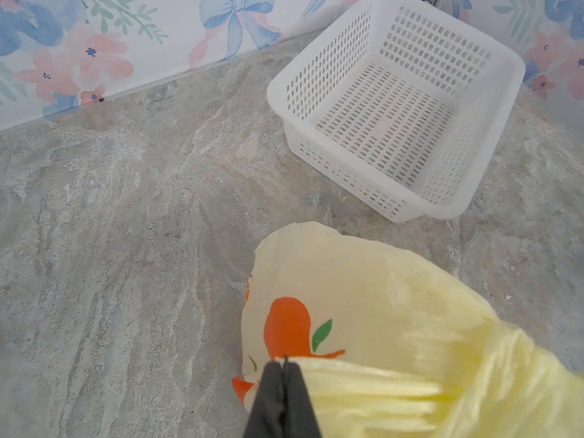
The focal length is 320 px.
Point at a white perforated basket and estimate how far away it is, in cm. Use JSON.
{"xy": [392, 99], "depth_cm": 55.5}
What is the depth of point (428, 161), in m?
0.494
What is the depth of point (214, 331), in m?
0.354
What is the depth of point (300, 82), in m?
0.444
